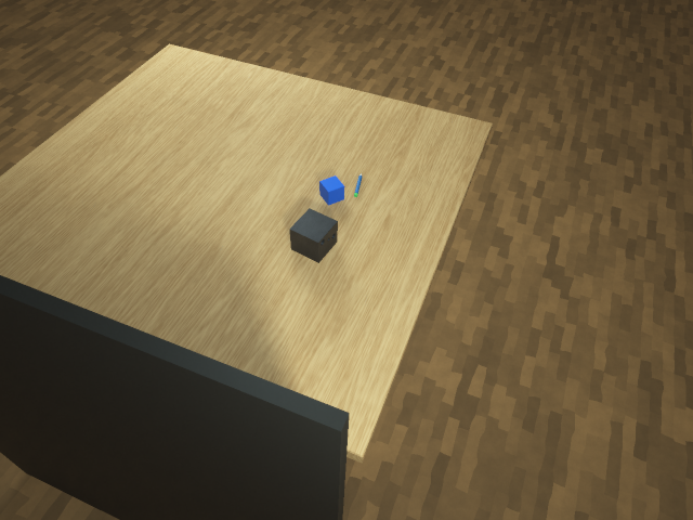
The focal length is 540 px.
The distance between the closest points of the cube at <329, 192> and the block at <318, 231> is 8.6 cm.
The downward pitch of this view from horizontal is 49°.
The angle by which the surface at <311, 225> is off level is 0°.
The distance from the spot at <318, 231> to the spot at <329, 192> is 15.1 cm.
